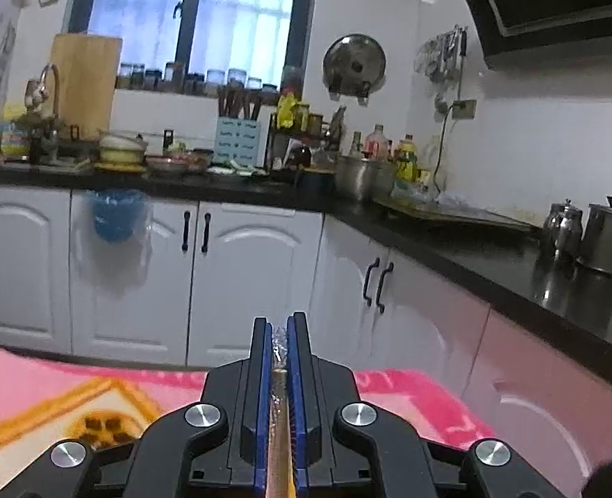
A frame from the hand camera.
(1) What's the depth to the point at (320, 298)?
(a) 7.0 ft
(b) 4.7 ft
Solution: (b) 4.7 ft
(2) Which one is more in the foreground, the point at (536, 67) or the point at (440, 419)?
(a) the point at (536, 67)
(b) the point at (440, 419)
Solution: (b) the point at (440, 419)
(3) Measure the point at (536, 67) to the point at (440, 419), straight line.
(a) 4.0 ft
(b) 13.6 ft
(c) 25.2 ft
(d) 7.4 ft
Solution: (a) 4.0 ft
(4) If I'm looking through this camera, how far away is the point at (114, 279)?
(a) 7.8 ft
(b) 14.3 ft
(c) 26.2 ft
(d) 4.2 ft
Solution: (d) 4.2 ft
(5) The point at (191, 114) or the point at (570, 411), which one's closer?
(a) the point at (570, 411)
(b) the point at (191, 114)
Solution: (a) the point at (570, 411)
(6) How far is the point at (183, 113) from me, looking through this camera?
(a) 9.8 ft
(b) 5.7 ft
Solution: (b) 5.7 ft
